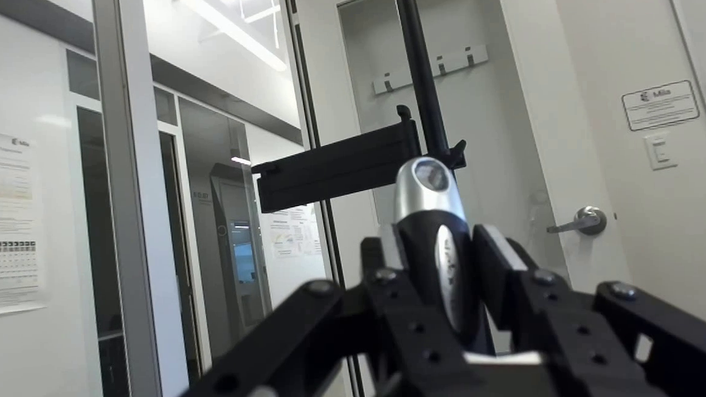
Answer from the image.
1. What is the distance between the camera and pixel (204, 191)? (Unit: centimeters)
320.6 cm
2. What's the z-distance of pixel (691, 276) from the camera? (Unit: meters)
1.490 m
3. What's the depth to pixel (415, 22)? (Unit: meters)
0.586 m
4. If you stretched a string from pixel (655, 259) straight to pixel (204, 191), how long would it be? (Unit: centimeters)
270.2 cm
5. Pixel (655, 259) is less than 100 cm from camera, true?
No
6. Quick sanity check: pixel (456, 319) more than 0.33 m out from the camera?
No
